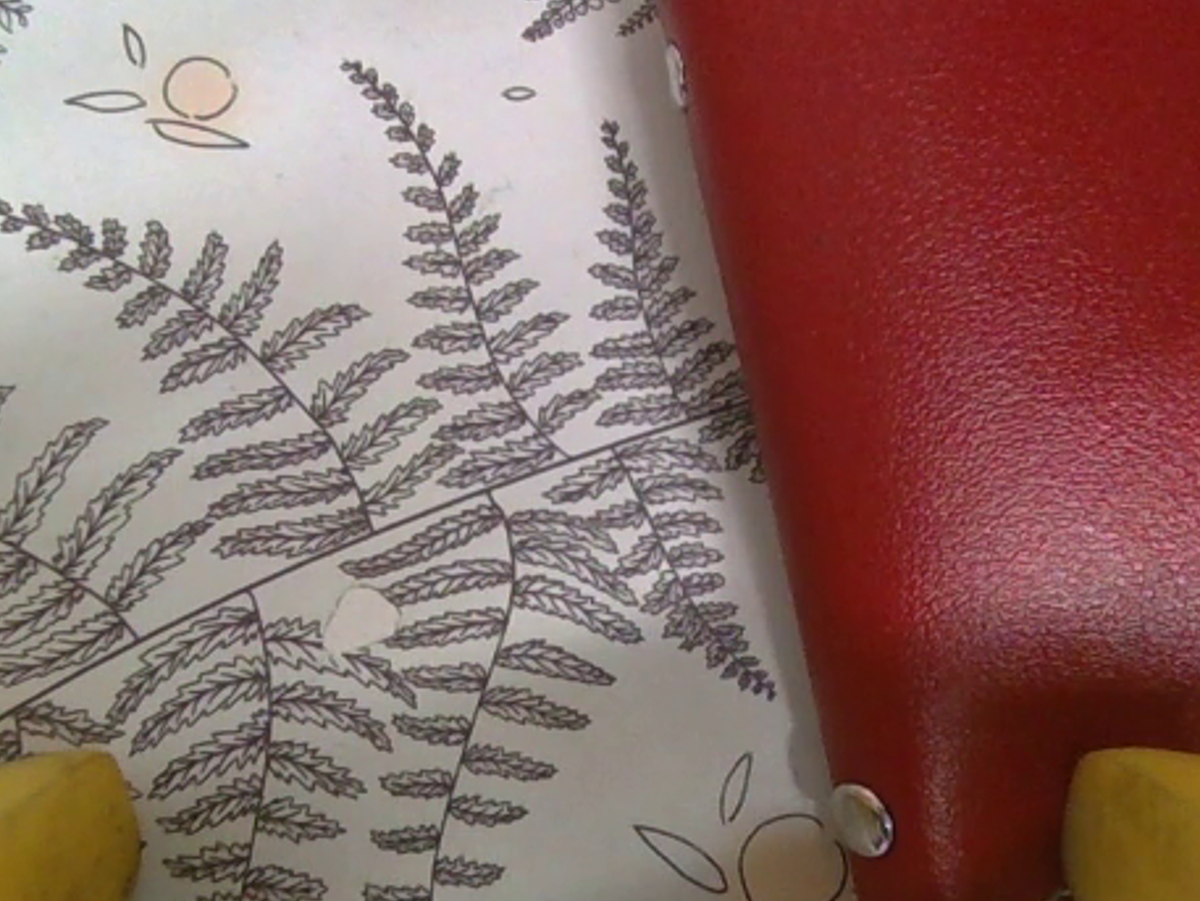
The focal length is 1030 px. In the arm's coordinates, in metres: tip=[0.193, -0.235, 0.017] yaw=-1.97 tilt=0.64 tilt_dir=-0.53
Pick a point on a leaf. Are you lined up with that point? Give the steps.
Leaf: pixel (676, 849)
Going straight down, the gripper lands at: (631, 780)
Offset right in the image ≈ 0.004 m
Offset up in the image ≈ -0.007 m
Image right, in the arm's axes = (cos(yaw), sin(yaw)) = (cos(-1.97), sin(-1.97)) = (-0.389, -0.921)
Image up, in the arm's axes = (-sin(yaw), cos(yaw)) = (0.921, -0.389)
Move = offset right × image right + offset up × image up = 0.004 × (-0.389, -0.921) + (-0.007) × (0.921, -0.389) = (-0.008, -0.001) m
New position = tip + move = (0.193, -0.235) + (-0.008, -0.001) = (0.185, -0.236) m
Distance to move = √((-0.008)² + (-0.001)²) = 0.008 m
Lined up (within 0.02 m)? 0.008 < 0.02, so yes
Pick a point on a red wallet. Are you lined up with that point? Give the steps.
Red wallet: pixel (1062, 74)
Going straight down, the gripper lands at: (631, 780)
Offset right in the image ≈ 0.038 m
Offset up in the image ≈ 0.063 m
Image right, in the arm's axes = (cos(yaw), sin(yaw)) = (cos(-1.97), sin(-1.97)) = (-0.389, -0.921)
Image up, in the arm's axes = (-sin(yaw), cos(yaw)) = (0.921, -0.389)
Move = offset right × image right + offset up × image up = 0.038 × (-0.389, -0.921) + 0.063 × (0.921, -0.389) = (0.043, -0.060) m
New position = tip + move = (0.193, -0.235) + (0.043, -0.060) = (0.236, -0.295) m
Distance to move = √(0.043² + (-0.060)²) = 0.074 m
Lined up (within 0.02 m)? 0.074 ≥ 0.02, so no
